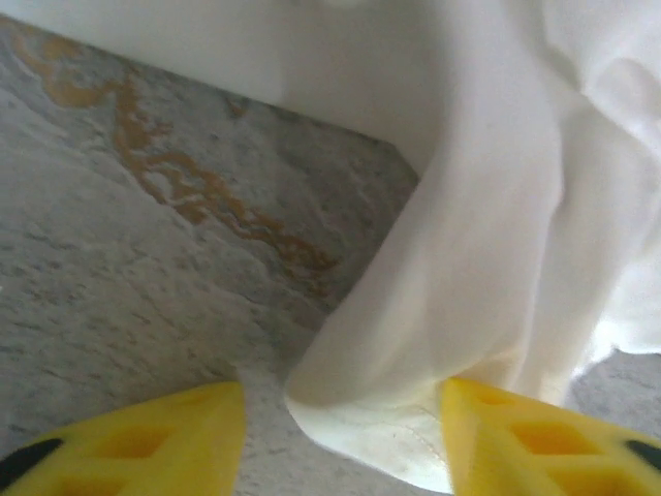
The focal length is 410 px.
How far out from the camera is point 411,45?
78mm

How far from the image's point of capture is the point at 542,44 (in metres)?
0.087

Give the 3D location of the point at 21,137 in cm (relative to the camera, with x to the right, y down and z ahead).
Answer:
(-4.9, -1.7, 6.2)

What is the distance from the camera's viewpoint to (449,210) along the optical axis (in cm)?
8.2

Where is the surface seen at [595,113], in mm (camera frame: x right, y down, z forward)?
(61, -32, 94)

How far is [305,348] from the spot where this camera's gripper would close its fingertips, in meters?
0.015

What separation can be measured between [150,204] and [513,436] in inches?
2.90

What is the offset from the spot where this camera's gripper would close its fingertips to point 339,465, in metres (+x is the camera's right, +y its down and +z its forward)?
(0.000, 0.024, 0.017)

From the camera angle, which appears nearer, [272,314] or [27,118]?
[27,118]

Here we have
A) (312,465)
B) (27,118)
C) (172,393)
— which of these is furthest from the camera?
(312,465)

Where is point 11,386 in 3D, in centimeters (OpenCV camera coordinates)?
(-5.9, 2.5, 7.3)

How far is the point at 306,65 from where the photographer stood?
0.073 meters

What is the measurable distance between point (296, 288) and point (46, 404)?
5.3 cm

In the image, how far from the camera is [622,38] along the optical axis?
9.3 centimetres

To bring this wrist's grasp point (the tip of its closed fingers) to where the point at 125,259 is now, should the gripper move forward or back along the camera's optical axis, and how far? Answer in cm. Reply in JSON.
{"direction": "back", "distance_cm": 2.0}

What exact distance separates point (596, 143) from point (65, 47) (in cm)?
10.9

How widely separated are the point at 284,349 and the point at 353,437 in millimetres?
27

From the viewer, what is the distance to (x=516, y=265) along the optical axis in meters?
0.090

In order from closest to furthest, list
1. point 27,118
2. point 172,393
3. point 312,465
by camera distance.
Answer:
point 27,118 < point 172,393 < point 312,465

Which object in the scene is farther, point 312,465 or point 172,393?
point 312,465

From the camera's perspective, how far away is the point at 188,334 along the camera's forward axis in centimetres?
8.2

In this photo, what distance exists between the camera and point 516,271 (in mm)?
91

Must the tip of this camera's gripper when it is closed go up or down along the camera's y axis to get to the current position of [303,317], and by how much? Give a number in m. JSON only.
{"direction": "up", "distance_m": 0.020}

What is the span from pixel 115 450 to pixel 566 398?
0.137m

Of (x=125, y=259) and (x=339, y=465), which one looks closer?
(x=125, y=259)

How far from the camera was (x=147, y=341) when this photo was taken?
8.0 centimetres
